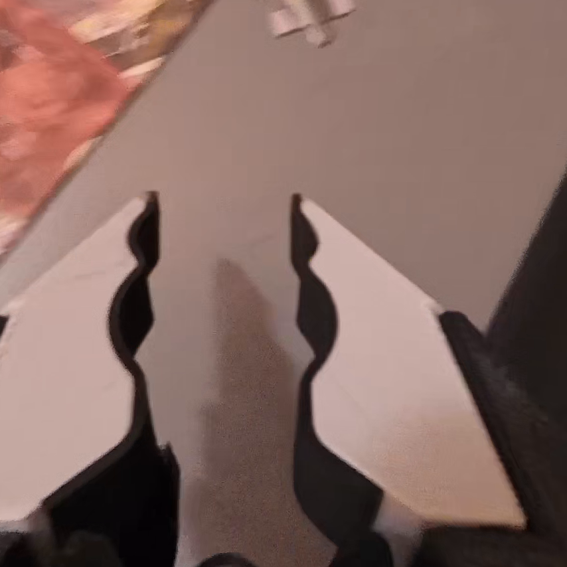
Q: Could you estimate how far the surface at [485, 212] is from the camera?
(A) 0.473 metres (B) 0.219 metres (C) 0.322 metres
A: B
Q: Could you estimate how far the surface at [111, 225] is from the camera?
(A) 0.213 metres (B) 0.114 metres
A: B
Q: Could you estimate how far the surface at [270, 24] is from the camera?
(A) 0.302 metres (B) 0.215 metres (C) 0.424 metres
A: B
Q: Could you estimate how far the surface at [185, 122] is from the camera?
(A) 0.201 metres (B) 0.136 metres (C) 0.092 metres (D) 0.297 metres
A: A
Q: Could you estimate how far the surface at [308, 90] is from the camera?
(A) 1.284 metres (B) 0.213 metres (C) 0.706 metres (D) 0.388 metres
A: B
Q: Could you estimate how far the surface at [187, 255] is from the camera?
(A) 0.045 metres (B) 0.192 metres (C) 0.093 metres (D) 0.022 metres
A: B
